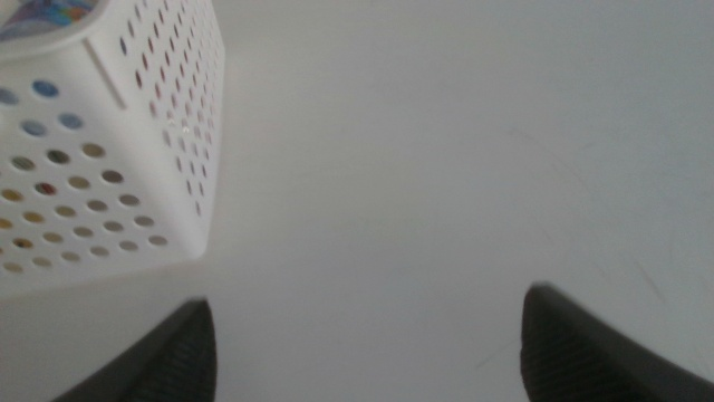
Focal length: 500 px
Lining my fingers up with the dustbin at <124, 146> takes a sideways move of 10 cm left.
The approach-axis offset between the TCP and the dustbin at <124, 146> is 11 cm.
